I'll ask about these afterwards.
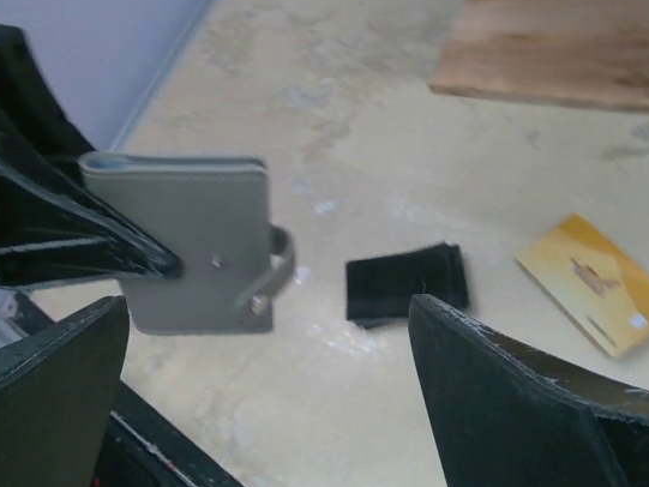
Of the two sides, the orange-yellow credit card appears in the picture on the right.
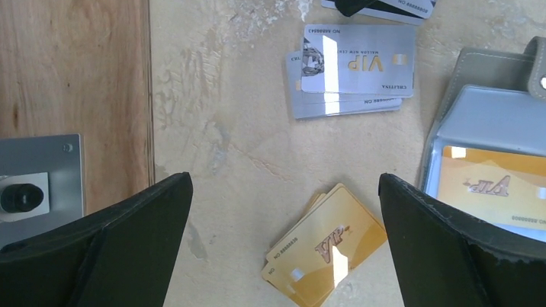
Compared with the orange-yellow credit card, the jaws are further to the left in the image.
